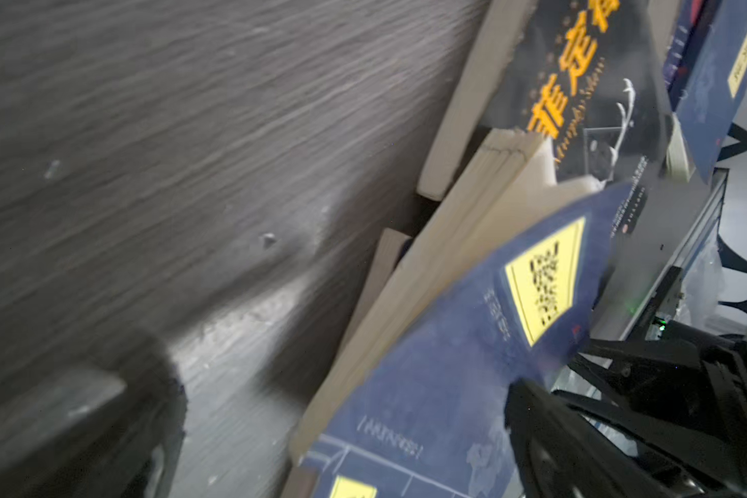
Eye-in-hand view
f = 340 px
**If a tape measure were stretched from the yellow label near (543, 270) to the navy book near (410, 454), which way would it unroll in the image, left or right?**
left

**If every pixel's y is replaced by the image height minus y, which side of the navy book near (410, 454) does the yellow label near (543, 270) land on, left or right?**
right

**After mirroring the image left-to-right, which would appear higher, the yellow label near (543, 270) or the navy book near (410, 454)?**
the yellow label

